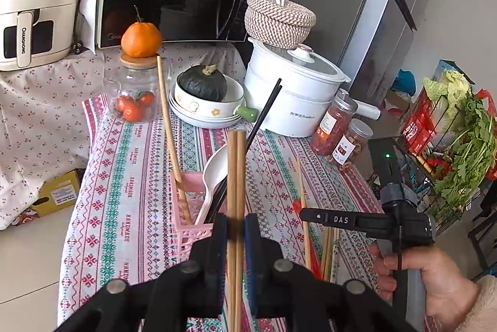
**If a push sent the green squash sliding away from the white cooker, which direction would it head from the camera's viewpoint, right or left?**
left

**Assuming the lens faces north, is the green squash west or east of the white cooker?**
west

